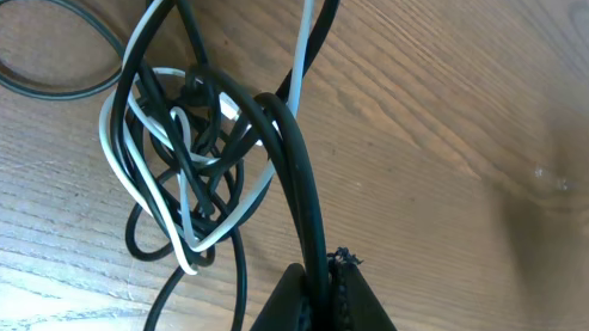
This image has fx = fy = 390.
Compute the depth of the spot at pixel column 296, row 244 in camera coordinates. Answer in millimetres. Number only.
313

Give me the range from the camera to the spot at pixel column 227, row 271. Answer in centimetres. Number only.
28.8

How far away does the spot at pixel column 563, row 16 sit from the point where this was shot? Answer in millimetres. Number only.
461

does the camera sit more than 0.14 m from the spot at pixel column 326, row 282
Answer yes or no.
no

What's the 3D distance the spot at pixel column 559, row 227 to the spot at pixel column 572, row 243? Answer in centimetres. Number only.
4.6

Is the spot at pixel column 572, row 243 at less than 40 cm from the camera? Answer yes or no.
no

